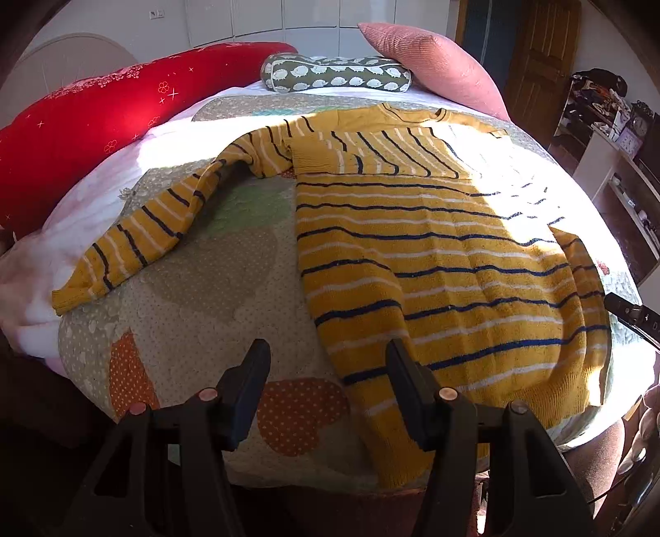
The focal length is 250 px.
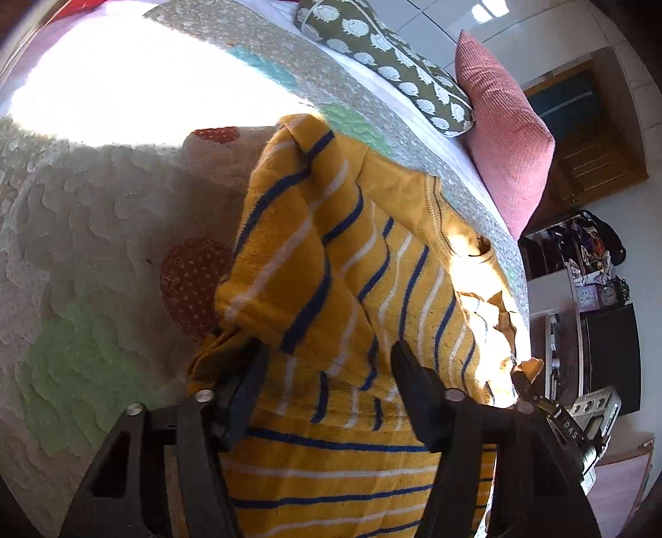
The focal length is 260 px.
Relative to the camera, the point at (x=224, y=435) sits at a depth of sixty-one millimetres.
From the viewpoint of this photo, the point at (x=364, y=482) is one hundred twenty-six millimetres away.
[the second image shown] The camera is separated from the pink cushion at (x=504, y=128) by three hundred millimetres.
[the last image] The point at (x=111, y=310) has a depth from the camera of ninety millimetres.
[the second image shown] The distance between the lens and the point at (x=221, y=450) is sixty millimetres.
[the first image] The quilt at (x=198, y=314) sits one hundred seventy-one millimetres from the camera.
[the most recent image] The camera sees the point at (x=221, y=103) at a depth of one hundred fifty-one millimetres.
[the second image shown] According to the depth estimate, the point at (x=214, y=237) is one hundred thirty-two millimetres from the camera.
